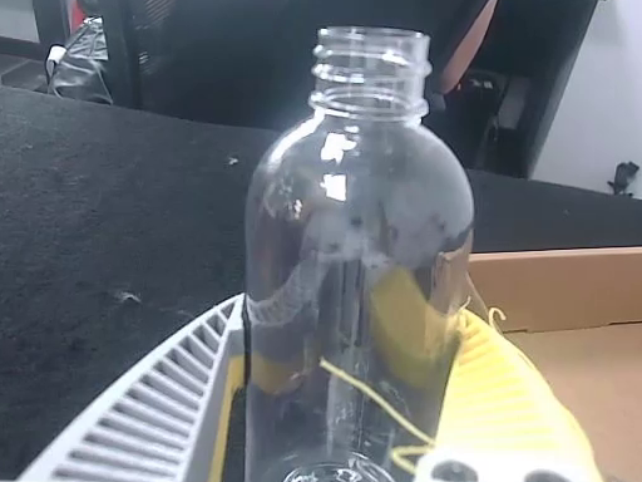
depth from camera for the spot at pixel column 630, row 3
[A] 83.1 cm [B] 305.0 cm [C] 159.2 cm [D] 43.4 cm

[C]

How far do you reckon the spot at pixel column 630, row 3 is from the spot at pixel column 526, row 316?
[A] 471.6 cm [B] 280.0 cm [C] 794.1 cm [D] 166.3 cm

[D]

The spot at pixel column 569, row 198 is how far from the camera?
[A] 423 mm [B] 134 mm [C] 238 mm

[A]

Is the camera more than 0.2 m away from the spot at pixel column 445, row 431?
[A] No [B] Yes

[A]

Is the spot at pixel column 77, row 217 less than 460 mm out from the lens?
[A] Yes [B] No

[A]

